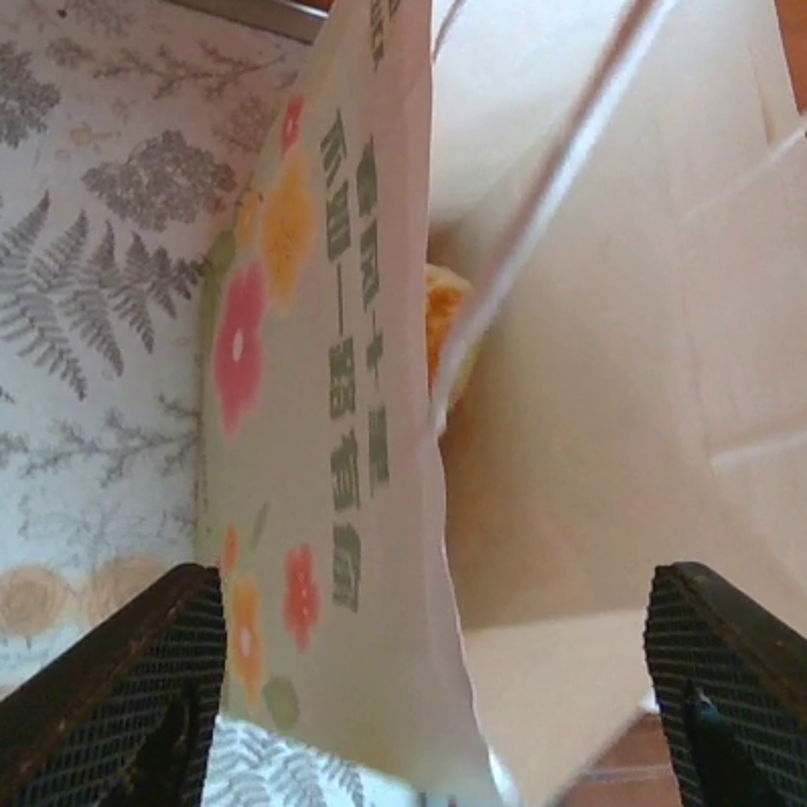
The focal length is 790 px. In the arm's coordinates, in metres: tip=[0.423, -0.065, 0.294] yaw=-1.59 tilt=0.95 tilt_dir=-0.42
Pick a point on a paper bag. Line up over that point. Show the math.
Paper bag: at (674, 325)
Spot straight below the gripper: (119, 638)
Offset right in the picture ≈ 0.114 m
Offset up in the picture ≈ 0.082 m
Picture right, in the arm's axes = (cos(yaw), sin(yaw)) = (cos(-1.59), sin(-1.59)) = (-0.019, -1.000)
Picture up, in the arm's axes = (-sin(yaw), cos(yaw)) = (1.000, -0.019)
Move = offset right · picture right + offset up · picture up = 0.114 · (-0.019, -1.000) + 0.082 · (1.000, -0.019) = (0.080, -0.116) m
New position = tip + move = (0.423, -0.065) + (0.080, -0.116) = (0.503, -0.181) m
Distance to move = √(0.080² + (-0.116)²) = 0.141 m
Lined up before the move (within 0.02 m)? 0.141 ≥ 0.02, so no
